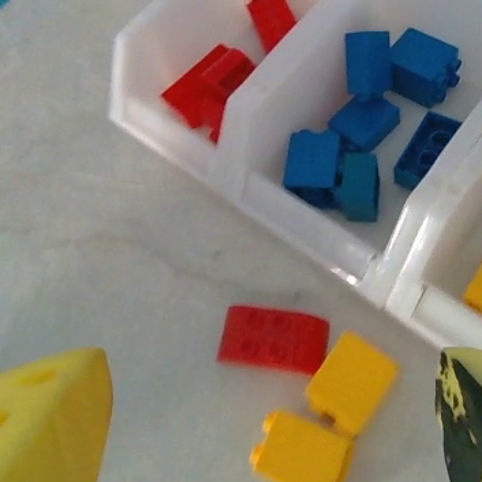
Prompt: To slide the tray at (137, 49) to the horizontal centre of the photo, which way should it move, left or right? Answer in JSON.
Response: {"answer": "right"}

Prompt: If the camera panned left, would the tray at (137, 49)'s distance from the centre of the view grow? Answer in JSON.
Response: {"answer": "no"}

